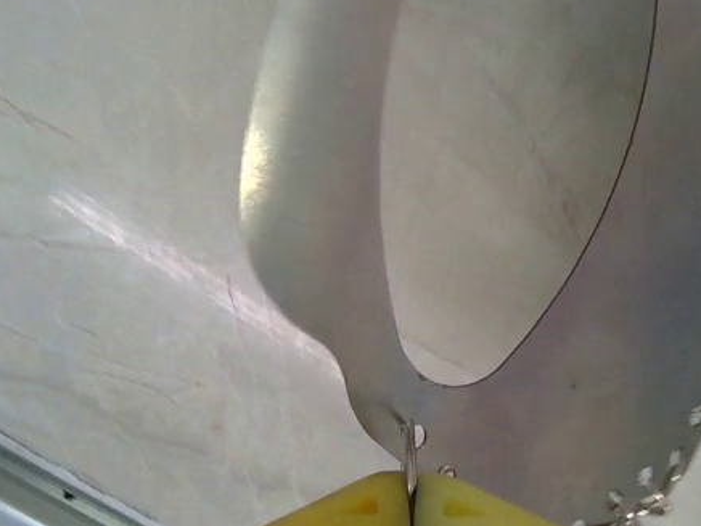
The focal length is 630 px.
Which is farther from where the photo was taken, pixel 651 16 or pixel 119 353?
pixel 119 353

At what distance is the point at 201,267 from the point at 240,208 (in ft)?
0.067

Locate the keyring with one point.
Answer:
(410, 459)

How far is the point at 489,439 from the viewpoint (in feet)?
0.569

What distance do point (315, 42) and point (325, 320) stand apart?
73mm

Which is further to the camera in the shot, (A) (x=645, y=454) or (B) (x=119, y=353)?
(B) (x=119, y=353)

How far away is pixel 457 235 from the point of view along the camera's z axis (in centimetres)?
16.4

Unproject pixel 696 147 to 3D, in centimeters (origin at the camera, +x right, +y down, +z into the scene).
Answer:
(8.6, -2.9, 14.9)

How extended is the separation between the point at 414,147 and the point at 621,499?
4.47 inches

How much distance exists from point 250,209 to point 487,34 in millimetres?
76

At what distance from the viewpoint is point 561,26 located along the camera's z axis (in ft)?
0.491

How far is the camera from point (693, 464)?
6.51 inches

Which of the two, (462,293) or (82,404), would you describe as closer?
(462,293)

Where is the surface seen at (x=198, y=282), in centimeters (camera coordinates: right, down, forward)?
(-4.2, 0.5, 17.9)

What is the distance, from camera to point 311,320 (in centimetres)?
17.6

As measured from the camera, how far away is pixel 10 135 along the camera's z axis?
0.588 feet

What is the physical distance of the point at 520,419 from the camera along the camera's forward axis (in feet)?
0.560

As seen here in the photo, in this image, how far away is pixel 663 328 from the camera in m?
0.159
